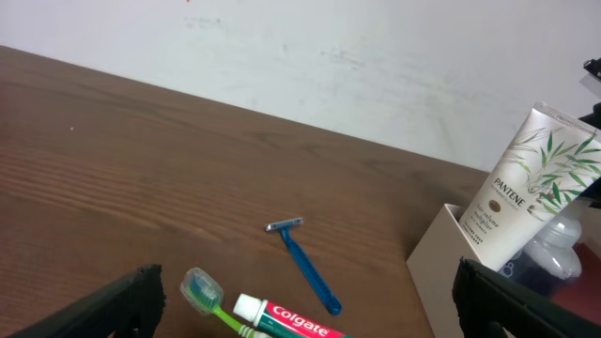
Tell me how far the end effector's fingertips are from the toothbrush at (201, 290). (Unit: centimetres)
Answer: roughly 18.2 cm
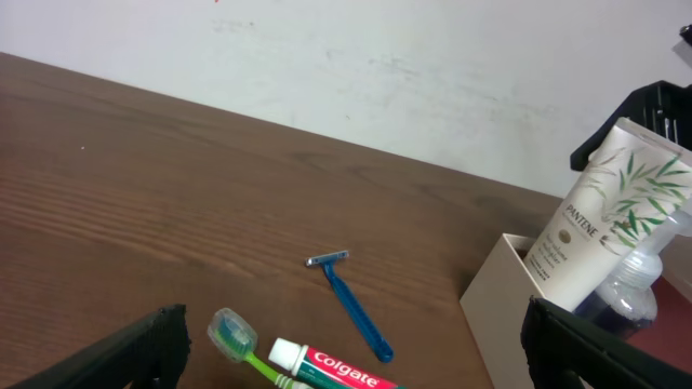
Tell me how far the end effector's fingertips are from the toothpaste tube at (314, 366). (Unit: centimetres)
Answer: roughly 17.2 cm
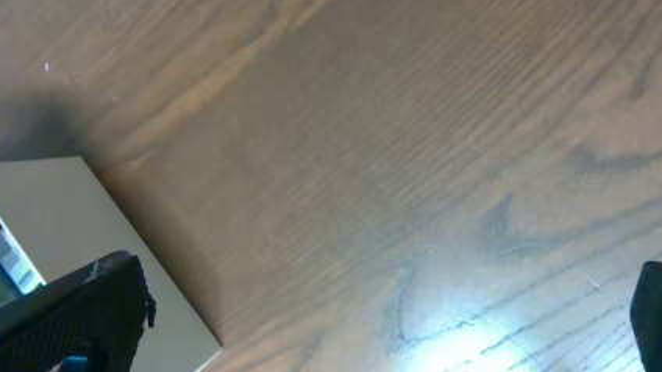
Tell me how far the end effector's fingertips are from the box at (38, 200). (Unit: centimetres)
Answer: roughly 33.2 cm
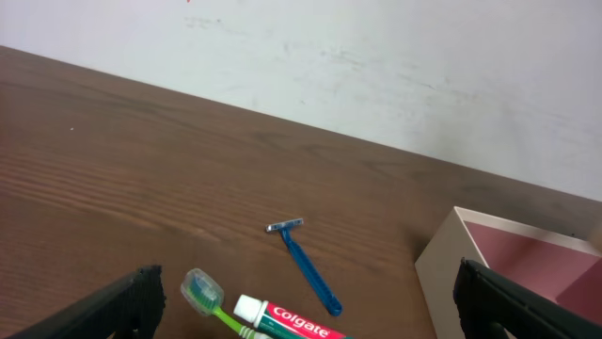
Tell me how far the end effector's fingertips are from the toothpaste tube. (Unit: centimetres)
Answer: roughly 17.0 cm
